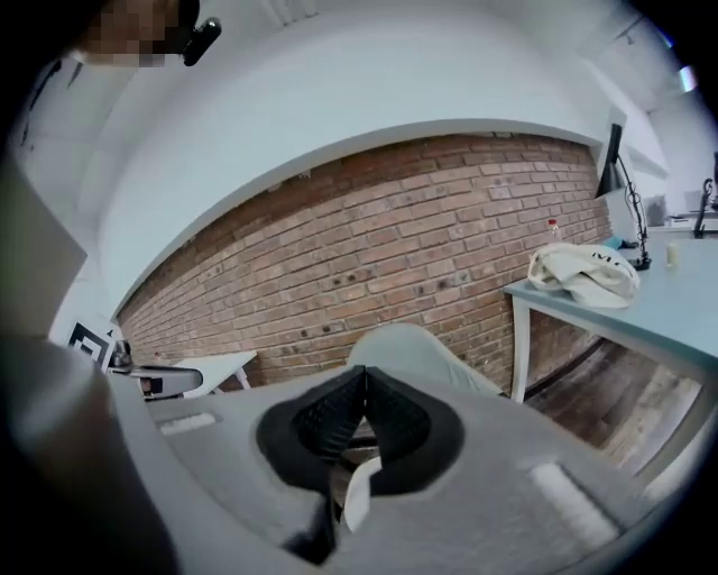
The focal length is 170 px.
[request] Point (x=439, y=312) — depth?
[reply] approx. 63.9 centimetres
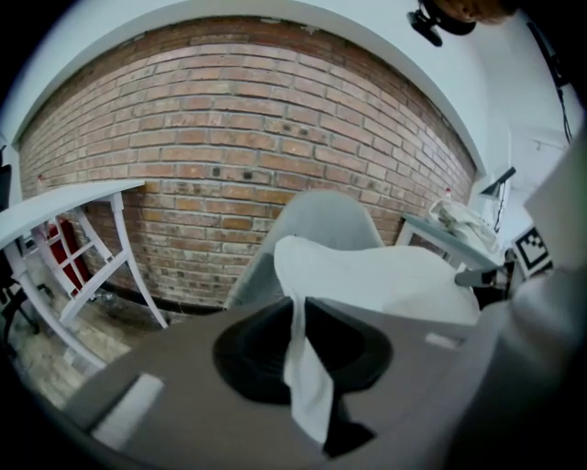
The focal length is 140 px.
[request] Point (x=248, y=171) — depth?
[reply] approx. 42.8 centimetres
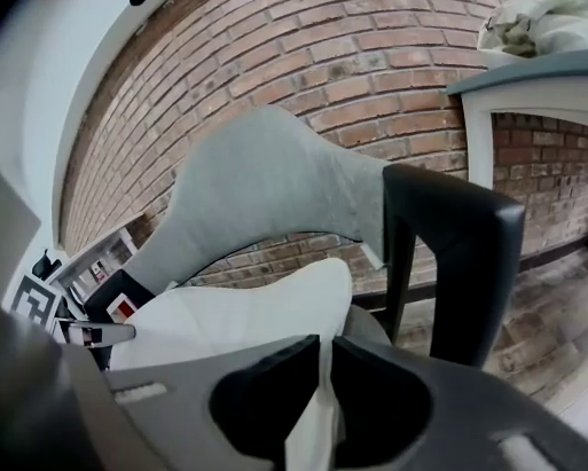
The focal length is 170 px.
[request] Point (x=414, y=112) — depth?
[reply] approx. 32.8 centimetres
